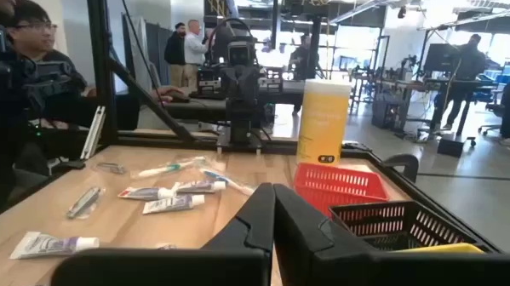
Let me know the depth of the white cap at (83, 241).
[A] 6 in
[B] 14 in
[C] 1 in
[D] 3 in
=> [B] 14 in
Let me know the depth of the tube at (37, 245).
[A] 3 in
[B] 6 in
[C] 13 in
=> [C] 13 in
For a straight-on approach to the white cap at (83, 241), what lateral and vertical repositioning does the gripper need first?
[A] 9 in right, then 7 in down
[B] 9 in left, then 7 in up
[C] 9 in left, then 7 in down
[D] 9 in right, then 7 in up
=> [C] 9 in left, then 7 in down
in the cam frame, jaws up or down toward the tube at (37, 245)
[A] down
[B] up
=> [A] down
Does the tube at (37, 245) lie left or right of the jaws?
[A] left
[B] right
=> [A] left
